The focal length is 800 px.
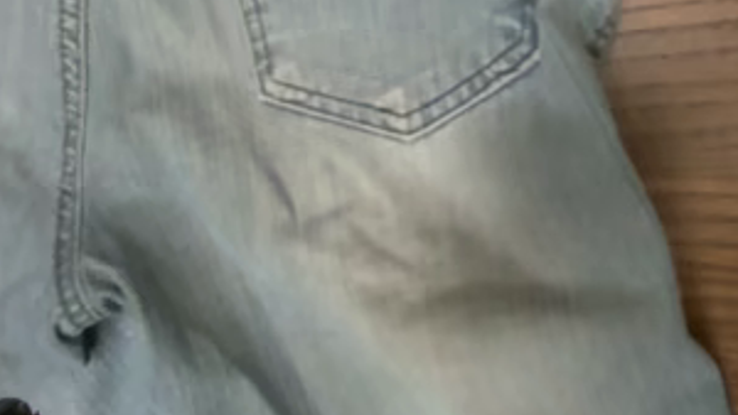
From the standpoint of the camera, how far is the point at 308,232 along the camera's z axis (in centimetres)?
32.4

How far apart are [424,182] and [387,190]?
0.049ft

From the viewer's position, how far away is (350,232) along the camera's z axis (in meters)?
0.319

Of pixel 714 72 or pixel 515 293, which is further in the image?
pixel 515 293

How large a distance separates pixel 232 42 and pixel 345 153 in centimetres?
6.4

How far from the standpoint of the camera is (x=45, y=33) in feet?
1.117

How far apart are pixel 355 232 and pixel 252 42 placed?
8.5 centimetres

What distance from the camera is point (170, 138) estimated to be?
0.333m

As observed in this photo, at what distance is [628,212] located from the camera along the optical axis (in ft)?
0.945

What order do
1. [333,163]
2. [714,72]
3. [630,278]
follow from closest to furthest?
1. [714,72]
2. [630,278]
3. [333,163]

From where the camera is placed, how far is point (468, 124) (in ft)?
0.978

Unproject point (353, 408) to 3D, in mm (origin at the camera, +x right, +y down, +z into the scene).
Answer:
(-6, 82, 333)

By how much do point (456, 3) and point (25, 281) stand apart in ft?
0.742

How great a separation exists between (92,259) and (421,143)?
6.10 inches

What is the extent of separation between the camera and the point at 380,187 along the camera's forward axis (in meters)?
0.312

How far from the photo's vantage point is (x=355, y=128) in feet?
1.019

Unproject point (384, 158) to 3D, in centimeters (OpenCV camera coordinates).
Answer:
(0.7, -1.9, 31.0)

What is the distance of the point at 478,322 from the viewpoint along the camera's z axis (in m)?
0.312

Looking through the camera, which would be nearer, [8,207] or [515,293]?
[515,293]

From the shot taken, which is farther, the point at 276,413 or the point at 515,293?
the point at 276,413

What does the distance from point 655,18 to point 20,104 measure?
26.3 cm

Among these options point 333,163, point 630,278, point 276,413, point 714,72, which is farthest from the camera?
point 276,413

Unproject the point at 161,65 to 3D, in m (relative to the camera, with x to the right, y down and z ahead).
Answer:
(-0.084, -0.059, 0.329)
